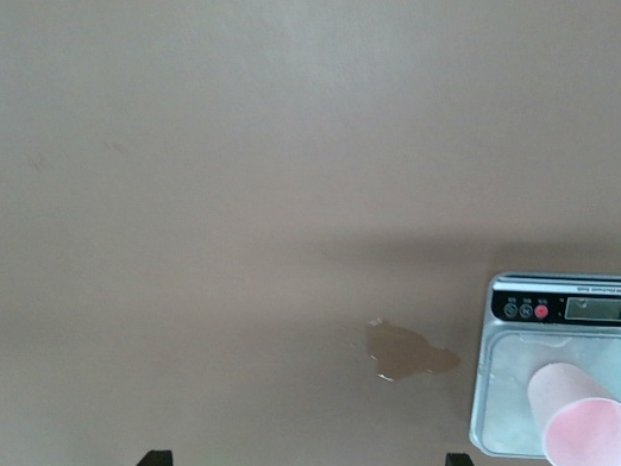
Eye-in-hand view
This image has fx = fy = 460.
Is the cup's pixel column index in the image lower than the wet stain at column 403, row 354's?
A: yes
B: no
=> B: no
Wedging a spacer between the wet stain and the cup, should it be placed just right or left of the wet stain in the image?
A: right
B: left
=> A: right
